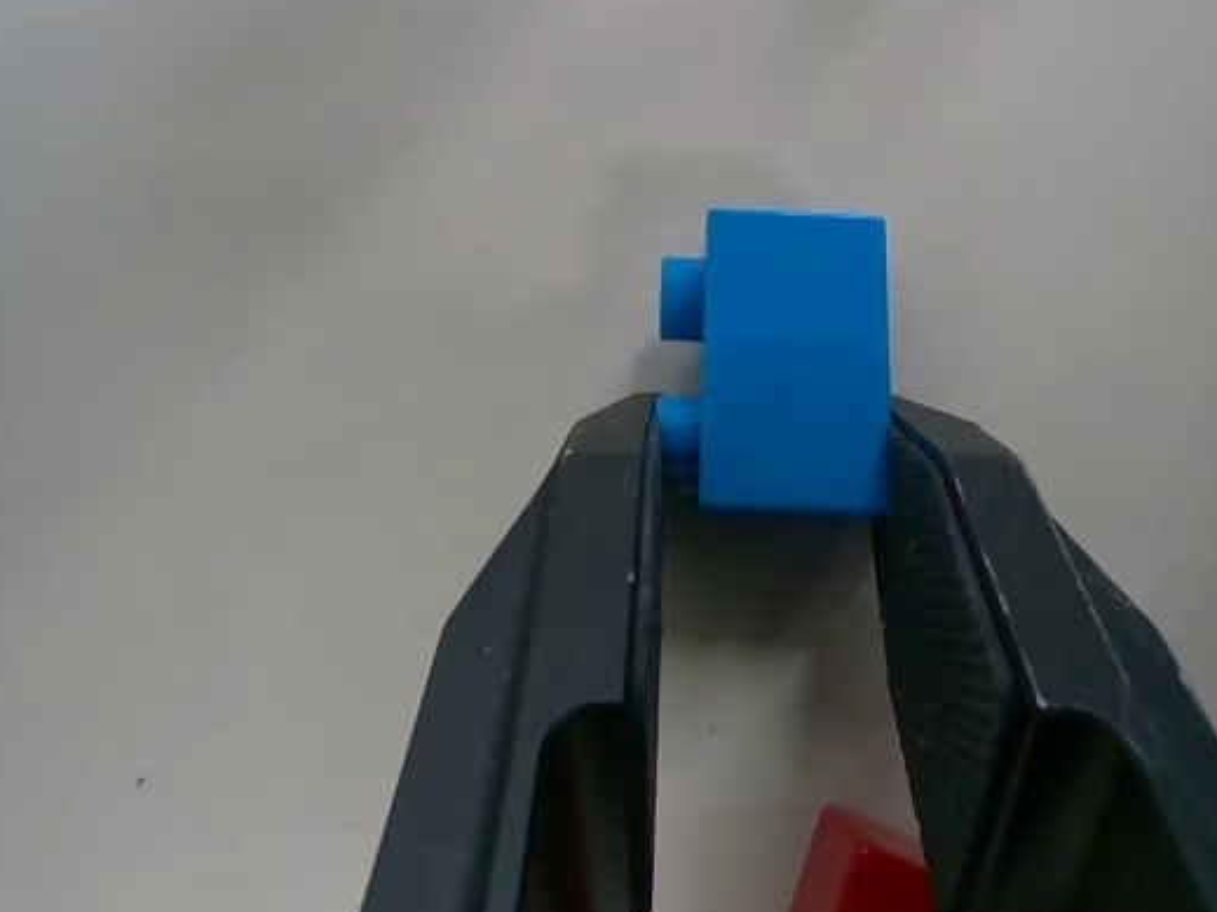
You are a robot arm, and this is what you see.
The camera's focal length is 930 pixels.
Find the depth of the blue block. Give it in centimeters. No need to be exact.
Estimated at 9 centimetres.

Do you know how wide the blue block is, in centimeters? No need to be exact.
About 2 centimetres.

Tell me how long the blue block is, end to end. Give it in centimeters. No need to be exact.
It's 3 centimetres long.

